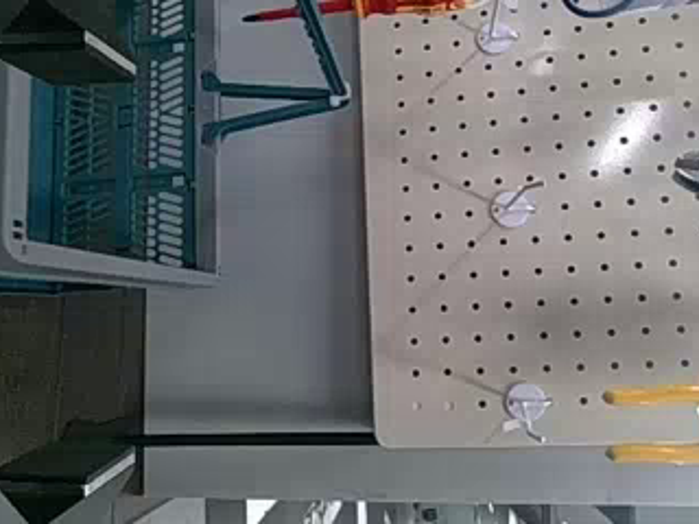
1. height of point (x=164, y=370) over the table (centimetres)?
0
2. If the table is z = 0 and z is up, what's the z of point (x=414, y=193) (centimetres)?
3
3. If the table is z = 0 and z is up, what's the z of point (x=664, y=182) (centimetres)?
3
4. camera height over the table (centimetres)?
47
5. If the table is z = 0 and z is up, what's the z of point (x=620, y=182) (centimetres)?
3
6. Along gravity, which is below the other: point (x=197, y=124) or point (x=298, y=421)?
point (x=298, y=421)
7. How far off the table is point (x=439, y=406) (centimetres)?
3
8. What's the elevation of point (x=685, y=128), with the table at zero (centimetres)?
3
